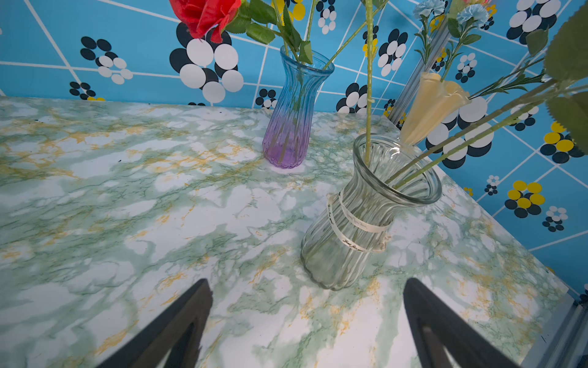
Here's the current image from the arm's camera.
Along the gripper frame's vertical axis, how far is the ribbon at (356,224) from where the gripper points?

Down by 72 mm

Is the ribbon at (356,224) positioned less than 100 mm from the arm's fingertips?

No

